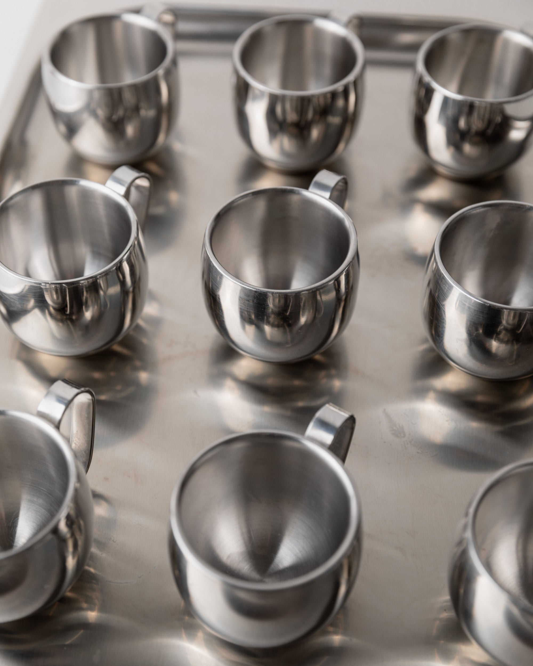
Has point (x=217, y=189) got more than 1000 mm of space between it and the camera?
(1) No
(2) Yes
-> (1) No
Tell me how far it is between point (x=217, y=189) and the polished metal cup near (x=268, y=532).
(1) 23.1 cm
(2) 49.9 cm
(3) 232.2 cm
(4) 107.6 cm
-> (1) 23.1 cm
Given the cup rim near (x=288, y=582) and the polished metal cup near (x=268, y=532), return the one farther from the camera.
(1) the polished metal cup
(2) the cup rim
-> (1) the polished metal cup
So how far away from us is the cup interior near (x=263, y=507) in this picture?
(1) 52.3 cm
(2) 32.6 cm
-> (1) 52.3 cm
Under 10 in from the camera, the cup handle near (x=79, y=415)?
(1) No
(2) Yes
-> (1) No
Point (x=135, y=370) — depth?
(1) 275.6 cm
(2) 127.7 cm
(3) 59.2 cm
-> (3) 59.2 cm
